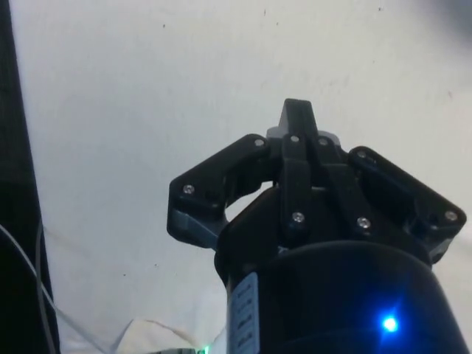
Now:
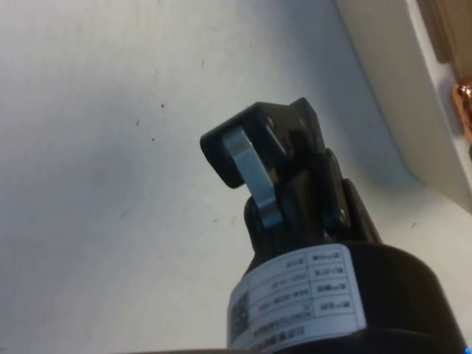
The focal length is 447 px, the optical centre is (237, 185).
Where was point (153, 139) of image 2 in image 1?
[278, 23]
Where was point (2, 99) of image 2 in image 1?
[177, 10]
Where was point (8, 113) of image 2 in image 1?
[181, 19]
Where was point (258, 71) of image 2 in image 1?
out of view
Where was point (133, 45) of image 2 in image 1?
out of view
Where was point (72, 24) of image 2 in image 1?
out of view
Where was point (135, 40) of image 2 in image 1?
out of view
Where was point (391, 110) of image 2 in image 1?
out of view
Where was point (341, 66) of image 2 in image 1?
out of view
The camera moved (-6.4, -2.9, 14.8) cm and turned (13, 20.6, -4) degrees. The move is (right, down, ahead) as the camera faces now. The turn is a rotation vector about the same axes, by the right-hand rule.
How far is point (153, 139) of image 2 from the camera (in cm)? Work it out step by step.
Same point in image 1: (278, 23)
Lens distortion: small
With the camera's turn undone = (278, 23) rotated by (-13, -20.6, 4) degrees = (123, 126)
Parallax in x = 123 - 153 = -30 px
Pixels from centre = 123 - 237 = -114 px
Depth = (focal length · move right - pixels from centre · move ahead) / parallax = (447 · (-6.4) - (-114) · 14.8) / (-30) = (-2860.8 - (-1687.2)) / (-30) = -1173.6 / (-30) = 39.1 cm
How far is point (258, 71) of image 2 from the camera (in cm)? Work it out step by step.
Same point in image 1: out of view, so can't triangulate
Depth by eye ≈ 38.6 cm
